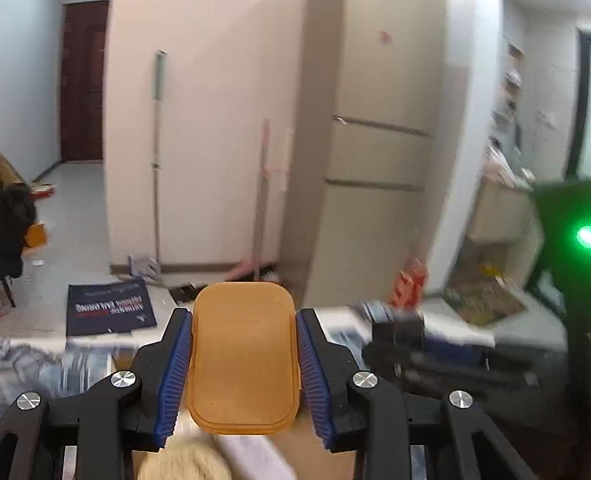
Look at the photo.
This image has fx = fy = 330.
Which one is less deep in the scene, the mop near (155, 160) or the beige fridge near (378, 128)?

the beige fridge

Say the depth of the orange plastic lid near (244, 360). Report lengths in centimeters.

11.4 centimeters

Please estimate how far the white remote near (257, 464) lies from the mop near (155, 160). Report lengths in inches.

58.1 inches

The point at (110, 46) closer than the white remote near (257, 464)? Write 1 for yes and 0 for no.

0

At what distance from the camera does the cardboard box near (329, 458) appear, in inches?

10.3 inches

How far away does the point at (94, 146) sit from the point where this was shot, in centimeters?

344.0 centimeters

